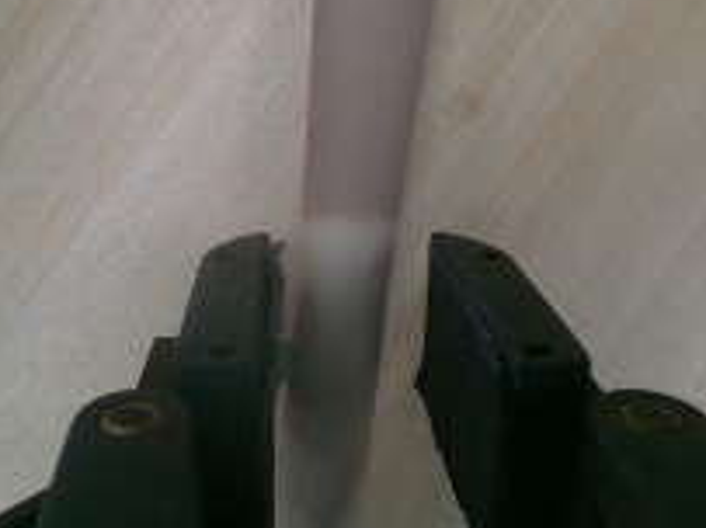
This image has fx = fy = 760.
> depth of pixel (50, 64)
11.4 cm
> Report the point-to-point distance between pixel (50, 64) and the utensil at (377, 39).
5.4 cm
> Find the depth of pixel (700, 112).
12.6 cm
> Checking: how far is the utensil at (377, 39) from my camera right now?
9.8 cm
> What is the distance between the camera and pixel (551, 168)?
12.3 cm
